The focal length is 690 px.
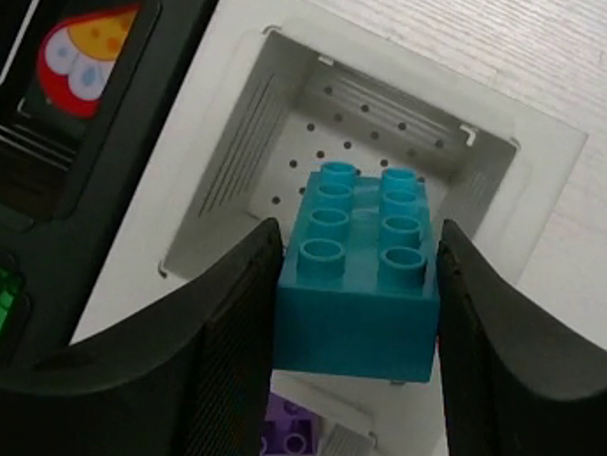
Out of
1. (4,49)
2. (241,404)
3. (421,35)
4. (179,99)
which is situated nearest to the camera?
(241,404)

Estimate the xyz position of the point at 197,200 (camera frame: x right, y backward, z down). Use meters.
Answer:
(-0.030, -0.200, -0.008)

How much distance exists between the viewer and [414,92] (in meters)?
0.182

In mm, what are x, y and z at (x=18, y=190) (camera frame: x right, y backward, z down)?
(-86, -220, -12)

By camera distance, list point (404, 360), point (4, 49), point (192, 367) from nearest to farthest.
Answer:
point (192, 367) → point (404, 360) → point (4, 49)

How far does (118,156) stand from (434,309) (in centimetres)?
10.8

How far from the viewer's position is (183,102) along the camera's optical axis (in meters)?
0.191

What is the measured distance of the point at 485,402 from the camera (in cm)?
7.4

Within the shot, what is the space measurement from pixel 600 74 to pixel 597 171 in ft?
0.145

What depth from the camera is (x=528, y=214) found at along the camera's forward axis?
184mm

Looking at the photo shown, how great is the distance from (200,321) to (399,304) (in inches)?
1.81

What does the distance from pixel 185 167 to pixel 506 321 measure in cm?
12.2

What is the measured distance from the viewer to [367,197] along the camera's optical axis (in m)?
0.169

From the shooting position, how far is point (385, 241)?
144mm

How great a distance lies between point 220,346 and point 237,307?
0.42 inches

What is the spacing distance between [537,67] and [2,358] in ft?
0.776

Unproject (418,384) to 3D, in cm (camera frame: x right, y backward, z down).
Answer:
(3.3, -19.5, 4.4)

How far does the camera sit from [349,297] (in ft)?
0.422

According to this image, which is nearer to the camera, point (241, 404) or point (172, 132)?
point (241, 404)

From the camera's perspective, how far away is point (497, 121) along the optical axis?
7.05 inches

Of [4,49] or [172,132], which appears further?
[4,49]

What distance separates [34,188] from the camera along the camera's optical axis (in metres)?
0.228

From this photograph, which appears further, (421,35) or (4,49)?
(421,35)
